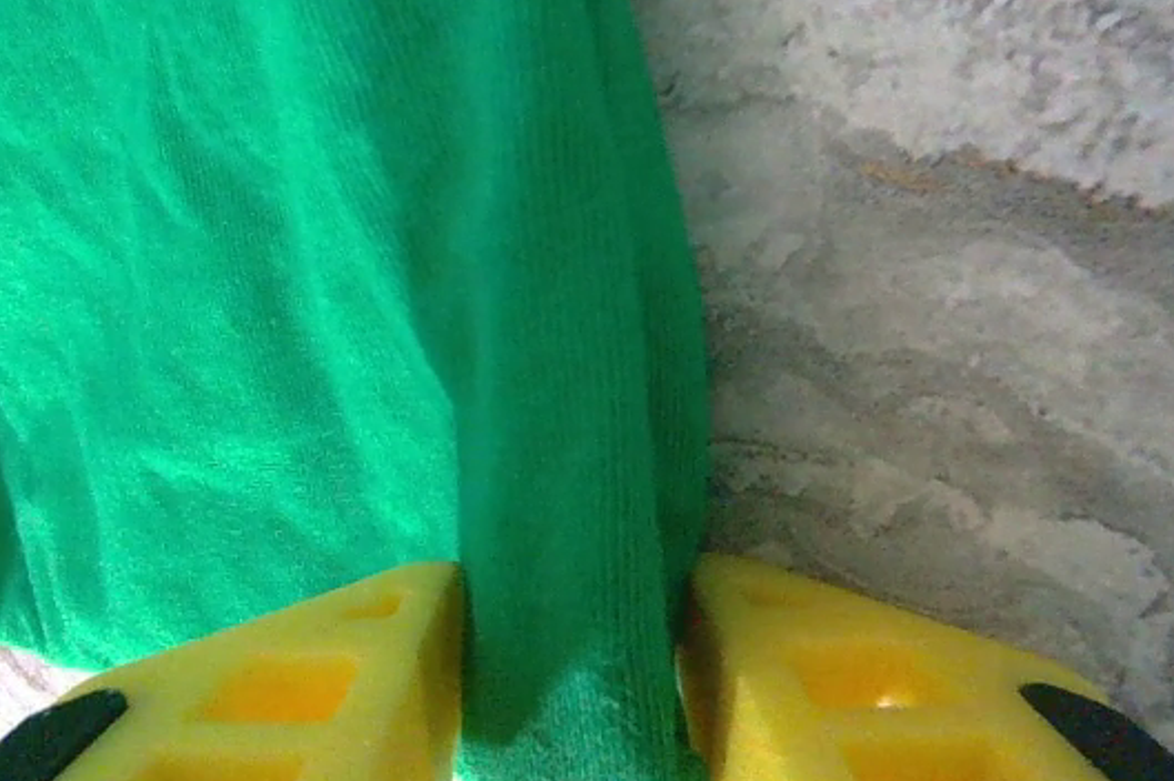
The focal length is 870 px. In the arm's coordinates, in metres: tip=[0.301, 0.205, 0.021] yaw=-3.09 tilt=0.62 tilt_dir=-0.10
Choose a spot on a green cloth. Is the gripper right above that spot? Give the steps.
Green cloth: pixel (271, 269)
Spot straight below the gripper: (572, 597)
Error right in the picture: about -0.044 m
Error up in the picture: about 0.029 m
Picture right, in the arm's axes = (cos(yaw), sin(yaw)) = (cos(-3.09), sin(-3.09)) = (-0.999, -0.052)
Picture up, in the arm's axes = (-sin(yaw), cos(yaw)) = (0.052, -0.999)
Move = error right * picture right + error up * picture up = -0.044 * (-0.999, -0.052) + 0.029 * (0.052, -0.999) = (0.045, -0.027) m
New position = tip + move = (0.301, 0.205) + (0.045, -0.027) = (0.346, 0.178) m
Distance to move = sqrt(0.045^2 + (-0.027)^2) = 0.052 m
Lined up (within 0.02 m)? 0.052 >= 0.02, so no
